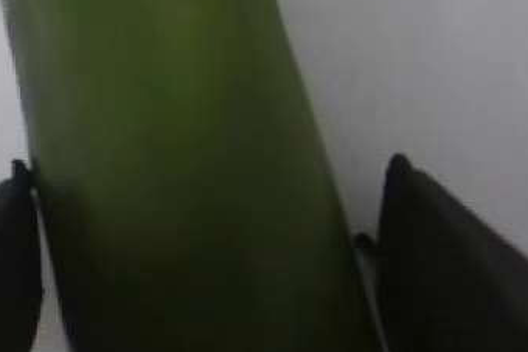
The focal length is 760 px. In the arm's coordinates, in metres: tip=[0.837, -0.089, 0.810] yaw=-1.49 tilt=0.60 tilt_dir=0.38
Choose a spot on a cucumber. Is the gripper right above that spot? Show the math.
Cucumber: pixel (222, 332)
Spot straight below the gripper: (210, 230)
Error right in the picture ≈ 0.006 m
Error up in the picture ≈ -0.011 m
Picture right, in the arm's axes = (cos(yaw), sin(yaw)) = (cos(-1.49), sin(-1.49)) = (0.081, -0.997)
Picture up, in the arm's axes = (-sin(yaw), cos(yaw)) = (0.997, 0.081)
Move = error right · picture right + error up · picture up = 0.006 · (0.081, -0.997) + (-0.011) · (0.997, 0.081) = (-0.010, -0.007) m
Goal = tip + move = (0.837, -0.089) + (-0.010, -0.007) = (0.827, -0.096) m
Distance to move = √((-0.010)² + (-0.007)²) = 0.012 m
Lined up (within 0.02 m)? 0.012 < 0.02, so yes
